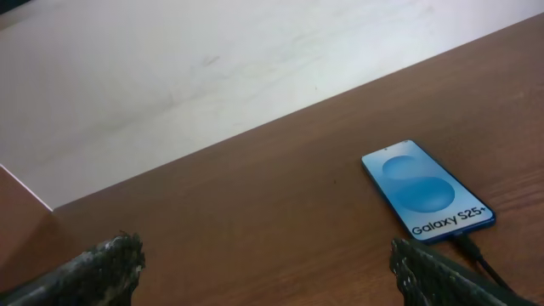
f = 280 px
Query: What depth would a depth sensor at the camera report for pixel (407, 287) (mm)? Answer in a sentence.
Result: It's roughly 92 mm from the lens.
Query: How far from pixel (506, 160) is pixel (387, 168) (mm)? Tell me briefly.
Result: Approximately 124 mm.
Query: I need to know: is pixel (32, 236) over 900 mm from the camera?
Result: no
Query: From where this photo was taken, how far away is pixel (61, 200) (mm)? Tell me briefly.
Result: Maybe 677 mm.
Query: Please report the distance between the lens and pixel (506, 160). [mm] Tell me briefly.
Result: 305 mm or so.
